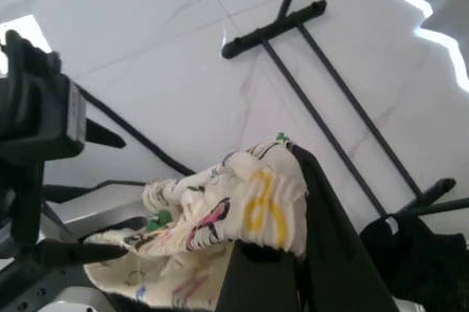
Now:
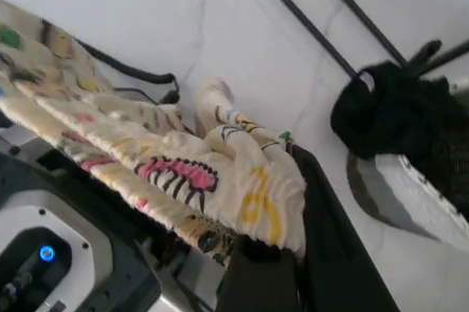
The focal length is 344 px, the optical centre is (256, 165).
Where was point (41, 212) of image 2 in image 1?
[88, 310]
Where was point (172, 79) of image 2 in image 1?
hidden
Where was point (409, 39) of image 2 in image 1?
[426, 173]
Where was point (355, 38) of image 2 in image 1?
[377, 164]
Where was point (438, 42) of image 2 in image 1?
[453, 181]
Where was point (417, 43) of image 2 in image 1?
[433, 178]
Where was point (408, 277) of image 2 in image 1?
out of view
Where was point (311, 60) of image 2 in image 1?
[335, 178]
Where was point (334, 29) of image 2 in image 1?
[359, 153]
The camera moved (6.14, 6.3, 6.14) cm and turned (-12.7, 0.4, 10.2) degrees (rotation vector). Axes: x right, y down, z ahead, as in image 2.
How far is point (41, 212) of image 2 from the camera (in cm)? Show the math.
In image 1: (88, 310)
Lens distortion: small
With the camera's turn undone = (88, 310) rotated by (12.7, -0.4, -10.2) degrees = (117, 252)
Disparity in x = 117 − 41 = 76 px
Pixels from centre = 117 − 256 = -139 px
Depth = (focal length × move right − pixels from centre × move ahead) / disparity = (344 × 6.14 − (-139) × 6.14) / 76 = (2112.16 − (-853.46)) / 76 = 2965.62 / 76 = 39.0 cm
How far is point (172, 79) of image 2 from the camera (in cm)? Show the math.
In image 1: hidden, so can't triangulate
Estimated depth ≈ 75.0 cm
